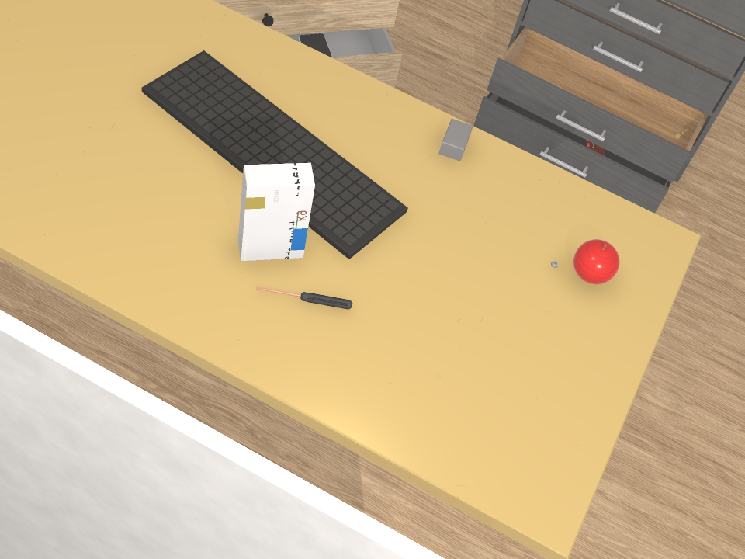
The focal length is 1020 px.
(1) What's the depth to the spot at pixel (208, 112)?
[A] 155 cm
[B] 85 cm
[C] 281 cm
Solution: A
(2) How far does the box seen at (275, 210) lie from the point of view of this shot?
[A] 134 cm
[B] 69 cm
Solution: A
(3) How far is the block seen at (455, 140) from me, looking through this camera?
[A] 93 cm
[B] 268 cm
[C] 158 cm
[D] 456 cm
Solution: C
